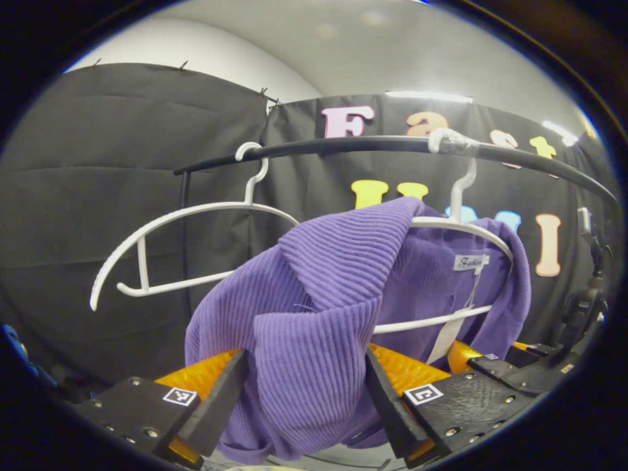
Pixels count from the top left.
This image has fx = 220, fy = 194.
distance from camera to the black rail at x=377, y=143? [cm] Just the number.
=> 18.9
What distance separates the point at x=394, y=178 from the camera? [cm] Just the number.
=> 97.6
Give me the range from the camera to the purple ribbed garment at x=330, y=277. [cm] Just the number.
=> 9.6
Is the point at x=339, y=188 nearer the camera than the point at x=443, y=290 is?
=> no
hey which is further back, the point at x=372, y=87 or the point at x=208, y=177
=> point at x=372, y=87
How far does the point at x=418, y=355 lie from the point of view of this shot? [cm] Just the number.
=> 17.3
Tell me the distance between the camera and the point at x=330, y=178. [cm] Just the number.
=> 107.0
